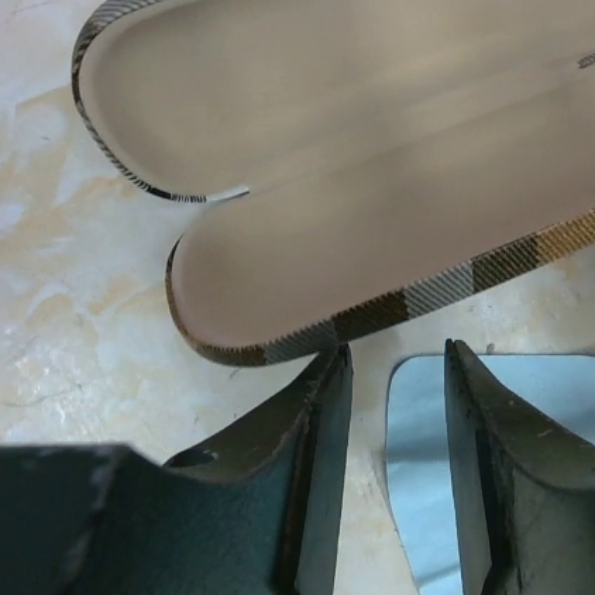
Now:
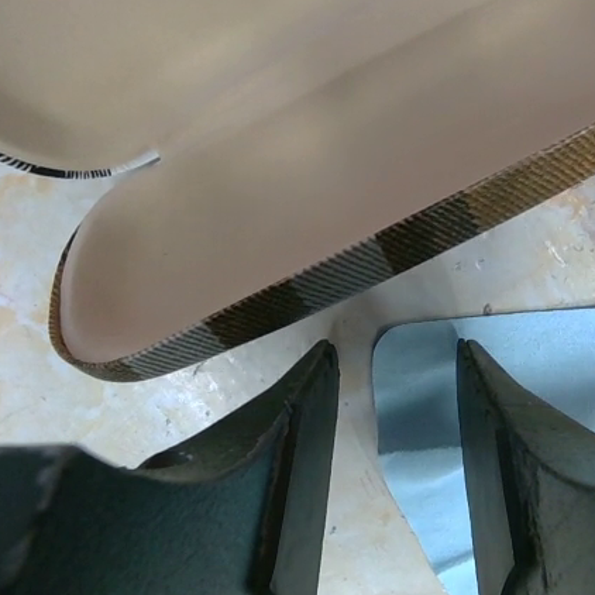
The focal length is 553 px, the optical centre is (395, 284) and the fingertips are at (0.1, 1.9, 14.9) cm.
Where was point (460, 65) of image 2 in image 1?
[503, 144]
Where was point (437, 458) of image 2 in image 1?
[435, 471]
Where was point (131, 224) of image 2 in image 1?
[224, 243]
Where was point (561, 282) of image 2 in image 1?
[550, 332]
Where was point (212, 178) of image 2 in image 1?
[298, 213]
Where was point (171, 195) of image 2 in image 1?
[260, 222]
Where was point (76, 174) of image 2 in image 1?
[179, 197]
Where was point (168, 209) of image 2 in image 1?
[259, 233]
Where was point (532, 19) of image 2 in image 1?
[557, 116]
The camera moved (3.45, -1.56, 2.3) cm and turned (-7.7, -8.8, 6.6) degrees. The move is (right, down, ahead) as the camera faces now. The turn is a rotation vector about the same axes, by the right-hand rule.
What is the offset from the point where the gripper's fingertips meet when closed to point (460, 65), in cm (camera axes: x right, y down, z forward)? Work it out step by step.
In image 1: (503, 144)
Lens distortion: small
Corrected for the turn = (503, 144) rotated by (7.7, 8.8, -6.6) degrees = (579, 36)
Parallax in x = 579 - 460 = 119 px
Pixels from centre = 579 - 395 = 184 px
Depth = (focal length · move right - pixels from centre · move ahead) / parallax = (553 · 3.45 - 184 · 2.3) / 119 = (1907.85 - 423.2) / 119 = 1484.65 / 119 = 12.5 cm
Right of the camera = (x - centre x) · depth / focal length = (460 - 395) · 12.5 / 553 = 1.5 cm
Down from the camera = (y - centre y) · depth / focal length = (65 - 284) · 12.5 / 553 = -5.0 cm
From the fingertips = (right, down, depth) - fingertips = (1.5, -5.0, 12.5) - (0.1, 1.9, 14.9) = (1.4, -6.9, -2.4) cm
Between the fingers? no
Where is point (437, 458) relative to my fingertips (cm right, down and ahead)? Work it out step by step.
In image 1: (435, 471)
Lens distortion: small
Corrected for the turn = (435, 471) rotated by (7.7, 8.8, -6.6) degrees = (536, 384)
Parallax in x = 536 - 437 = 99 px
Pixels from centre = 536 - 395 = 141 px
Depth = (focal length · move right - pixels from centre · move ahead) / parallax = (553 · 3.45 - 141 · 2.3) / 99 = (1907.85 - 324.3) / 99 = 1583.55 / 99 = 16.0 cm
Right of the camera = (x - centre x) · depth / focal length = (437 - 395) · 16.0 / 553 = 1.2 cm
Down from the camera = (y - centre y) · depth / focal length = (458 - 284) · 16.0 / 553 = 5.0 cm
From the fingertips = (right, down, depth) - fingertips = (1.2, 5.0, 16.0) - (0.1, 1.9, 14.9) = (1.1, 3.1, 1.1) cm
Between the fingers? no
